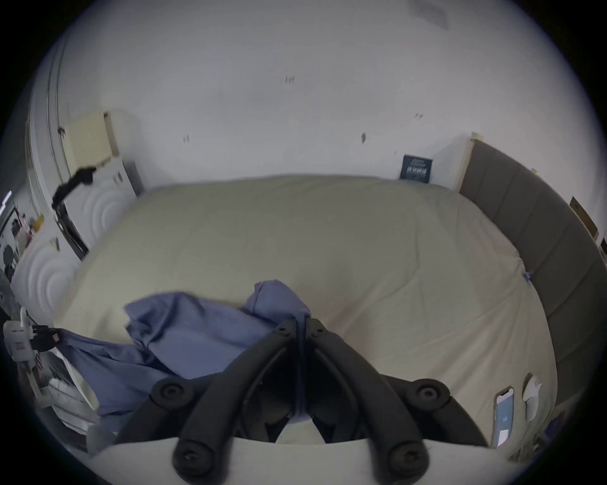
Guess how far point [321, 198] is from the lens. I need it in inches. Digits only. 28.1
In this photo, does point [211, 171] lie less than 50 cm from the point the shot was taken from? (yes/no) No
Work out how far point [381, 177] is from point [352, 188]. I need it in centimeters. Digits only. 24.0
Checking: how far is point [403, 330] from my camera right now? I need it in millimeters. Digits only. 295
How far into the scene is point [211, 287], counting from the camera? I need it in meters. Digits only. 0.407
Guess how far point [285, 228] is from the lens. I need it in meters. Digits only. 0.567
